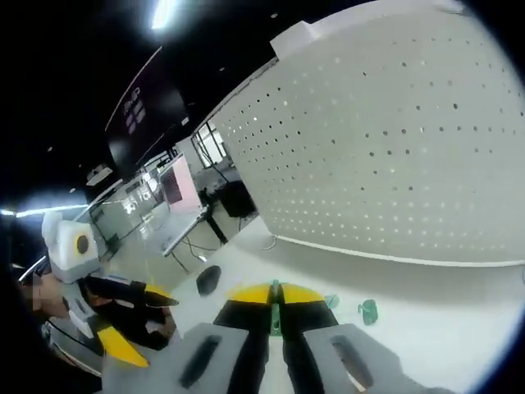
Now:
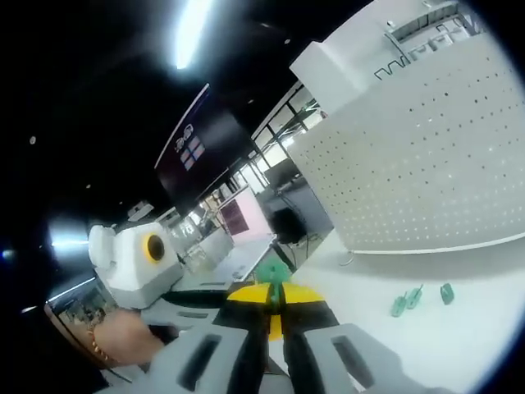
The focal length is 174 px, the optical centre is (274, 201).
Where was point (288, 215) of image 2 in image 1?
[239, 188]
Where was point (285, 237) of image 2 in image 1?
[232, 211]
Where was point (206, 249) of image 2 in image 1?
[157, 217]
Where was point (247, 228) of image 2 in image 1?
[180, 198]
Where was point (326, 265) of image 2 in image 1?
[249, 247]
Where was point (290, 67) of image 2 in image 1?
[271, 42]
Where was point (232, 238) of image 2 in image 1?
[169, 207]
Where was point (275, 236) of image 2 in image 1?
[204, 209]
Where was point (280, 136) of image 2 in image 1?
hidden
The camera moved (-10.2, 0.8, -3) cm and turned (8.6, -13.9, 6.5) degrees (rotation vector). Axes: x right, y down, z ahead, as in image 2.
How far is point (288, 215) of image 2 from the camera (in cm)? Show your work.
Match in image 1: (239, 188)
Lens distortion: small
With the camera's turn undone = (239, 188) rotated by (-8.6, 13.9, -6.5) degrees = (282, 216)
Disparity in x = 282 - 288 = -6 px, too small to triangulate
Depth ≈ 276.1 cm
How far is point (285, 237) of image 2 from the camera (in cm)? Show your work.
Match in image 1: (232, 211)
Lens distortion: small
With the camera's turn undone = (232, 211) rotated by (-8.6, 13.9, -6.5) degrees = (277, 239)
Disparity in x = 277 - 285 = -8 px, too small to triangulate
Depth ≈ 290.3 cm
